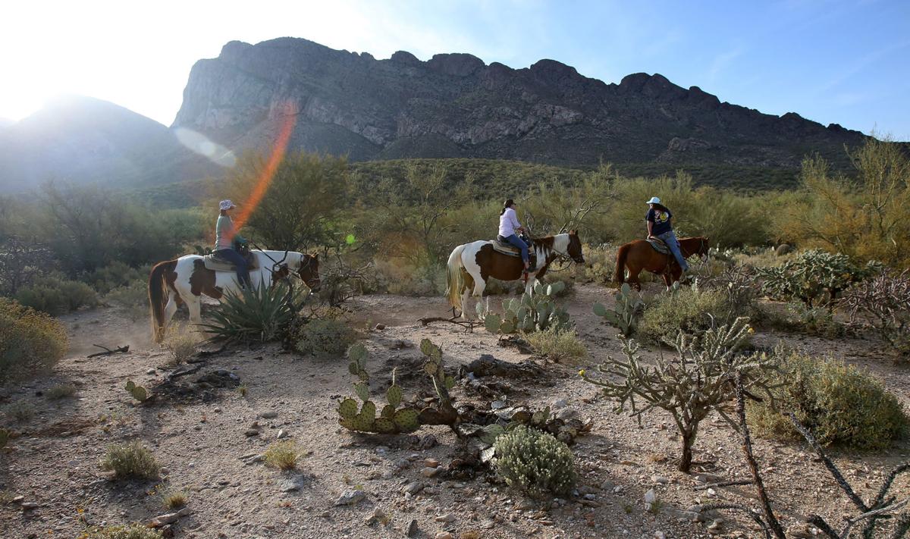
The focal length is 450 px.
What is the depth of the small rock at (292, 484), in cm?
356.4
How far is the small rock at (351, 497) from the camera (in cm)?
334.6
